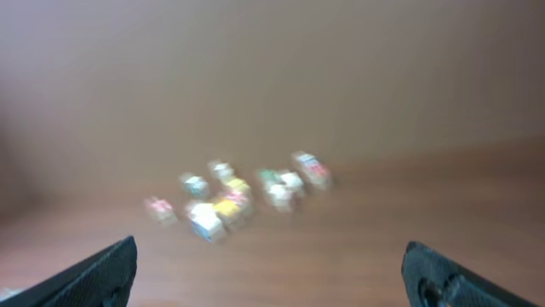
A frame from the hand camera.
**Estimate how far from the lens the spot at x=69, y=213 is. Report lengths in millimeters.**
The spot at x=69, y=213 sits about 700 mm away.

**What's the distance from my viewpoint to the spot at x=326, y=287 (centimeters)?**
About 32.5 cm from the camera.

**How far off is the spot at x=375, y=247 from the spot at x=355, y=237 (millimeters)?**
About 32 mm, straight-line.

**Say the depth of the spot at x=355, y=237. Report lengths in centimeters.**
I'd say 39.2 cm.

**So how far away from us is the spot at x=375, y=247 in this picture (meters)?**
0.367 m, roughly.

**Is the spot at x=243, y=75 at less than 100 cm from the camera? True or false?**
True

